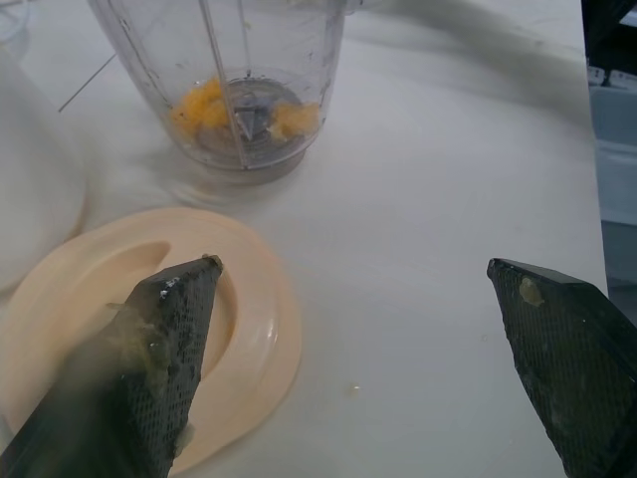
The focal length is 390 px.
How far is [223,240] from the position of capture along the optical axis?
0.693 feet

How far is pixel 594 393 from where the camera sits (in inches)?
2.49

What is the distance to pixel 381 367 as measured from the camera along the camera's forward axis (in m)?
0.186

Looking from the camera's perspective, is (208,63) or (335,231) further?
(335,231)

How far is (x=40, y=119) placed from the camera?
0.203 m

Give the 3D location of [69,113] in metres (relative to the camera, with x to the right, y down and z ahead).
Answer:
(-0.181, -0.094, 0.283)

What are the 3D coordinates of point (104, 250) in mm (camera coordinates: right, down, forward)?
(-109, 5, 201)

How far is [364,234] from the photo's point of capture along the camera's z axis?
229mm

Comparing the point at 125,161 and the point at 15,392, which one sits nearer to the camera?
the point at 15,392

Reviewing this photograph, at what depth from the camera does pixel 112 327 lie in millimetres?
62

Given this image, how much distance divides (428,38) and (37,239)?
1.089 feet

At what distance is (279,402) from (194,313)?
0.324 ft

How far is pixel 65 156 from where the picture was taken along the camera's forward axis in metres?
0.216

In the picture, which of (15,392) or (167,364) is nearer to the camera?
(167,364)

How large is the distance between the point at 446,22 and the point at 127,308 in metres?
0.392

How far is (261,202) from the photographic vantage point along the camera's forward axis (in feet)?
0.791

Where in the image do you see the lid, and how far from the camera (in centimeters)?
(251,300), 18.8 centimeters

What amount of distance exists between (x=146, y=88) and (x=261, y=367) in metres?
0.136
